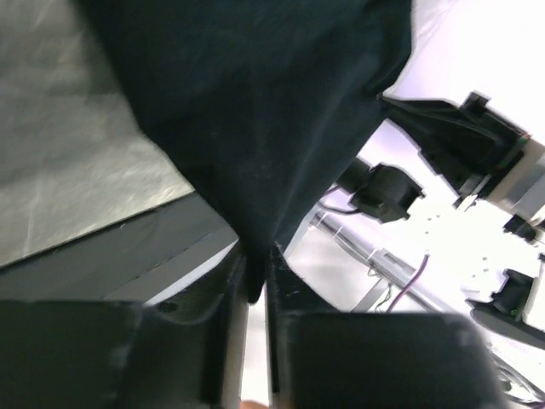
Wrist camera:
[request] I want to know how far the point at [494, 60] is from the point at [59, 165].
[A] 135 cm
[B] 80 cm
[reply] B
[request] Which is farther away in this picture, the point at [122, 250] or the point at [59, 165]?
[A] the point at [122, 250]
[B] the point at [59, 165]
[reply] A
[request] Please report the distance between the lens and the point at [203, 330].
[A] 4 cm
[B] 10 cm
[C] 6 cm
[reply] C
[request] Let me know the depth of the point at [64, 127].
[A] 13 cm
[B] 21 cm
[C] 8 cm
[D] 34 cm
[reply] A
